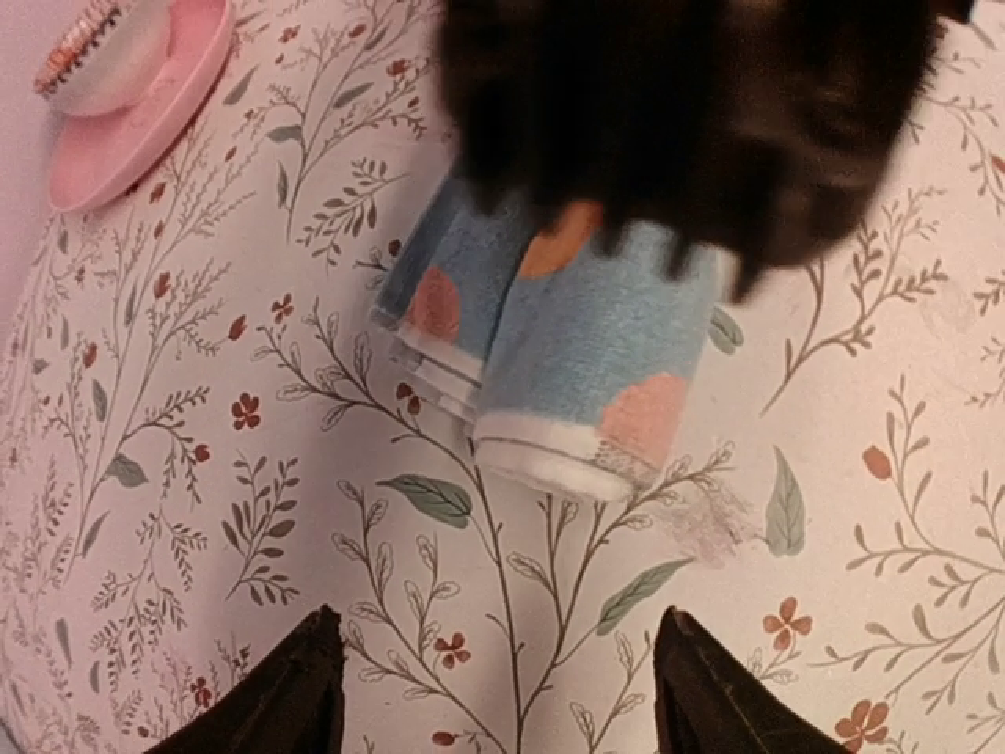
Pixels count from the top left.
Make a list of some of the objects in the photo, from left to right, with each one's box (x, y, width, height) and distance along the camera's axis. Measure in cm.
white bowl: [36, 0, 135, 116]; 24.9 cm
pink plate: [49, 0, 185, 212]; 29.7 cm
blue folded cloth: [372, 176, 346, 324]; 11.2 cm

